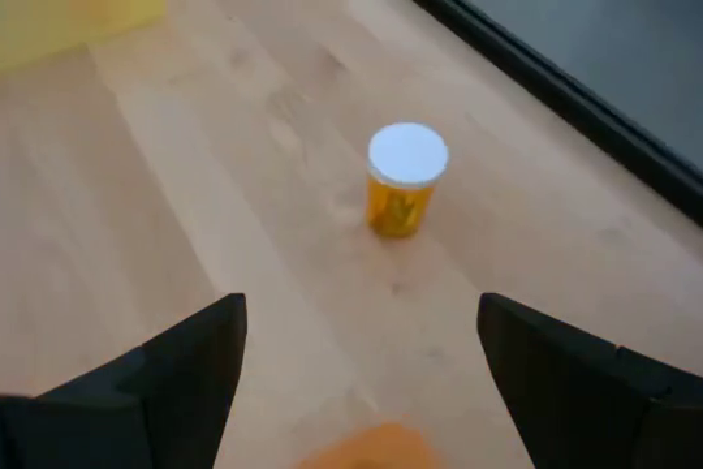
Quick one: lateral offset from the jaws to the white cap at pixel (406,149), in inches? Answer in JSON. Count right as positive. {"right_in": 1.4}
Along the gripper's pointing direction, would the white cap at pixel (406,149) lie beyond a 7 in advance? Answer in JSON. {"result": false}
